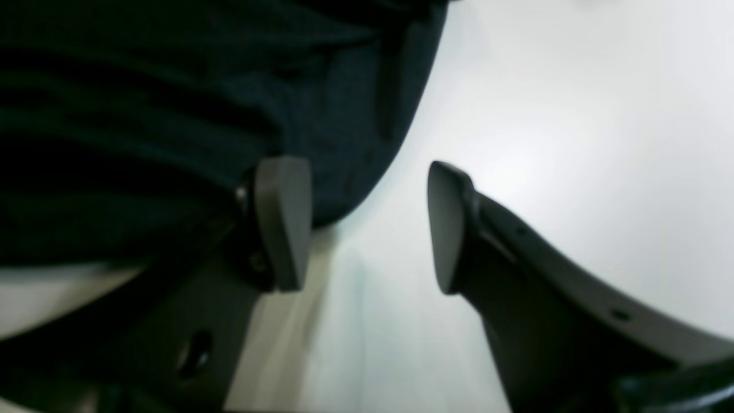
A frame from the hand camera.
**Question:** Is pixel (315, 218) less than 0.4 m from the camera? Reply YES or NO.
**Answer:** YES.

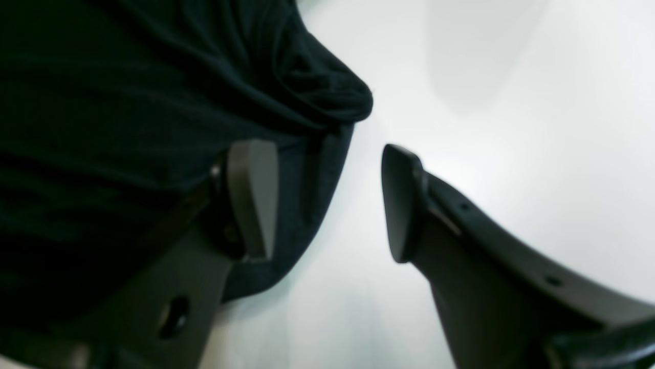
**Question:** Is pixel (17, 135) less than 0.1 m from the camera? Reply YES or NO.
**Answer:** NO.

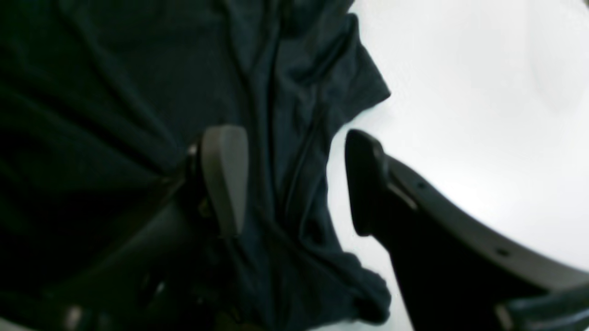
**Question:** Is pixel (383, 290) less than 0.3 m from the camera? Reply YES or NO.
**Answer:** YES.

